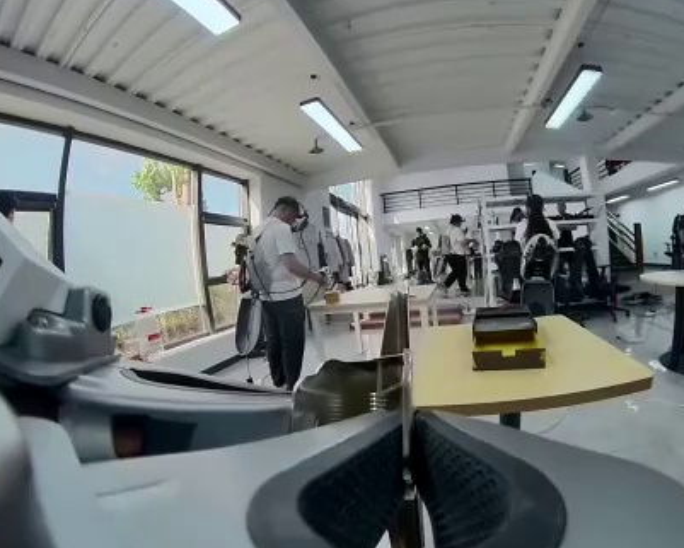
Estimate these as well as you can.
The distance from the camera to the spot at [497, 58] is 5.99 m.
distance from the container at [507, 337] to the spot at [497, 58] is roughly 9.06 m
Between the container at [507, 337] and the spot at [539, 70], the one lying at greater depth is the spot at [539, 70].
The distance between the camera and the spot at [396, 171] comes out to 14.22 m.
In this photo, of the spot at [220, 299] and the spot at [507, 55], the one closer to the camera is the spot at [507, 55].
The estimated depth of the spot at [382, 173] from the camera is 14.47 m.
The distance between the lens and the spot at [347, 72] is 7.38 m.
